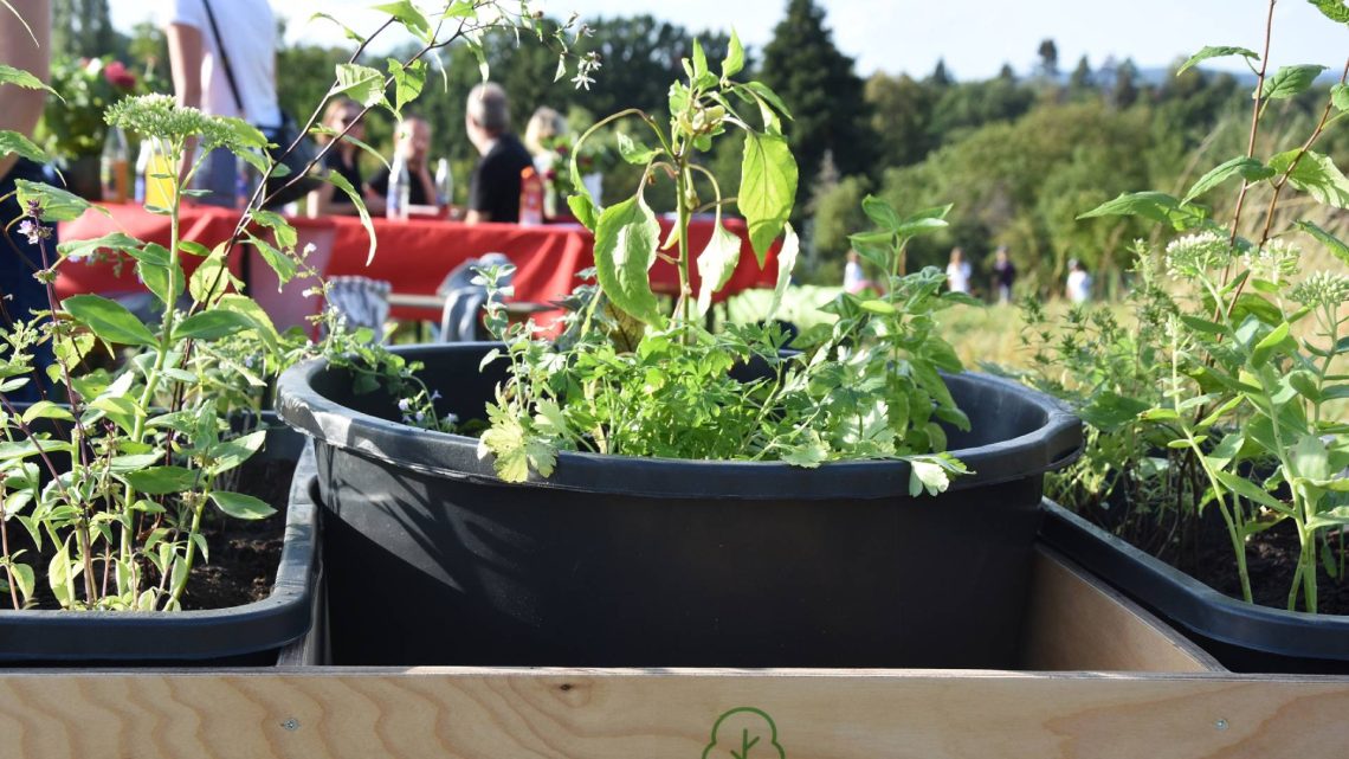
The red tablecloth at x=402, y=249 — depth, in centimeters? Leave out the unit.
440.1
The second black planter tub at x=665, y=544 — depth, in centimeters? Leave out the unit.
133.5
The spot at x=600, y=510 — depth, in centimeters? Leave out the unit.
132.8
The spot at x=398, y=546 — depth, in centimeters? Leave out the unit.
141.5
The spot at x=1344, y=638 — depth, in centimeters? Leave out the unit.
133.4
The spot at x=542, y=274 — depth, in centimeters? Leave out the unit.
433.8
